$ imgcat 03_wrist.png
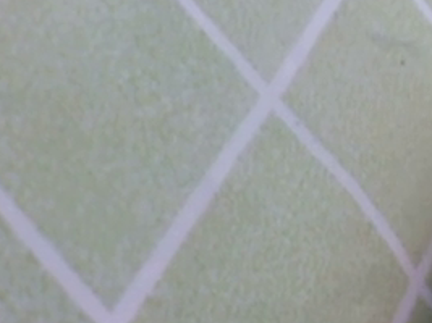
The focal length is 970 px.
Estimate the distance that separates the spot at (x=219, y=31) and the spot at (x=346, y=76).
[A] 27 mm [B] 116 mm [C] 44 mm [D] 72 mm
A
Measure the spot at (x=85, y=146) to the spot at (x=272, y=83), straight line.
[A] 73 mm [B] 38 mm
B
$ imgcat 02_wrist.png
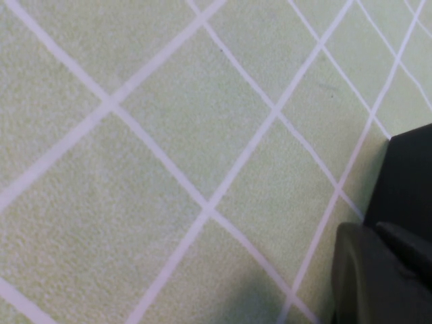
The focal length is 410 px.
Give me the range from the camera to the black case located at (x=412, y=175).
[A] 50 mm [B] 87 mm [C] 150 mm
C
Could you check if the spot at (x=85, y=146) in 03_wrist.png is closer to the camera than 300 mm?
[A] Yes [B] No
A
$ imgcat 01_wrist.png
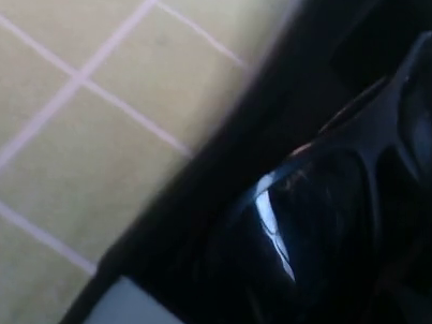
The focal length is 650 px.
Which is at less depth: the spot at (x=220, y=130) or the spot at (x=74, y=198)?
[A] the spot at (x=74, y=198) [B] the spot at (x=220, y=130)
A
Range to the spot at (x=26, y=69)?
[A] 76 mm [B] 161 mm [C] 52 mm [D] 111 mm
B
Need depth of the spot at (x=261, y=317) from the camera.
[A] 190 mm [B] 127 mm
B
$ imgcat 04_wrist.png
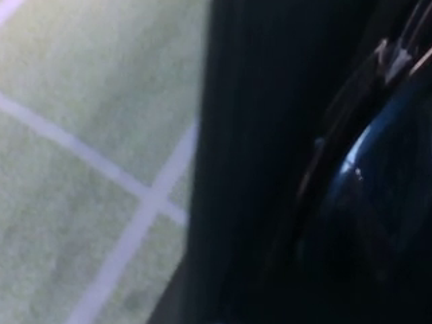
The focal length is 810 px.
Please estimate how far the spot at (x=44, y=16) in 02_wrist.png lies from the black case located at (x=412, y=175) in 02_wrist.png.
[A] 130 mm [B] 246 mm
A
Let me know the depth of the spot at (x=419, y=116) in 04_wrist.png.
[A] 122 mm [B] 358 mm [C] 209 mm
A
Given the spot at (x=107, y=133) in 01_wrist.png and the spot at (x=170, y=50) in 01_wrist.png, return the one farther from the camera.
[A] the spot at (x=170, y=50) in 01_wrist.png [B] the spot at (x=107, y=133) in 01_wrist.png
A
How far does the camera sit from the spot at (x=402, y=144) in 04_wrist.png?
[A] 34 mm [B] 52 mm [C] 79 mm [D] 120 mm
D
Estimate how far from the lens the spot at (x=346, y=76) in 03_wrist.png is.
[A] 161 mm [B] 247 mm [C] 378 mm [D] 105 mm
A
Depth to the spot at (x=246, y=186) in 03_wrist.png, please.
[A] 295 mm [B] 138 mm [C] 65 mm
B
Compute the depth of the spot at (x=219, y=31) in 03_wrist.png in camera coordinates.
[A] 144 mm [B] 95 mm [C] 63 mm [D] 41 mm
A
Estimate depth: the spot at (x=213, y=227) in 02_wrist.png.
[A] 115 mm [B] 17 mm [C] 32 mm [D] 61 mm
A
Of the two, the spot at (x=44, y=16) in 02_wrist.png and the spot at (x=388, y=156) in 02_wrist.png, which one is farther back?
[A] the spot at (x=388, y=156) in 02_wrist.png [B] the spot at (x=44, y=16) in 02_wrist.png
A
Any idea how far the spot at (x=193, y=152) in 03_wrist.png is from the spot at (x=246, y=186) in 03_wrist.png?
10 mm
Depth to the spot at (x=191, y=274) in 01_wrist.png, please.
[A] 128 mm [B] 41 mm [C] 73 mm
A
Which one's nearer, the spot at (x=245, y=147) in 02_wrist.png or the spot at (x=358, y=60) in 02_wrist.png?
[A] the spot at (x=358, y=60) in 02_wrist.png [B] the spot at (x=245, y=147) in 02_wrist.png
B
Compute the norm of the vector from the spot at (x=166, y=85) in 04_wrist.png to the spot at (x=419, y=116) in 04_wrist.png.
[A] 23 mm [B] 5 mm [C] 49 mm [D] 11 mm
C
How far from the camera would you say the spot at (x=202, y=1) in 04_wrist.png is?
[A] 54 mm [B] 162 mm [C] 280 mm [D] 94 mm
B
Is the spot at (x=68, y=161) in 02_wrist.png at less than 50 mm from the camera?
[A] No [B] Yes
A
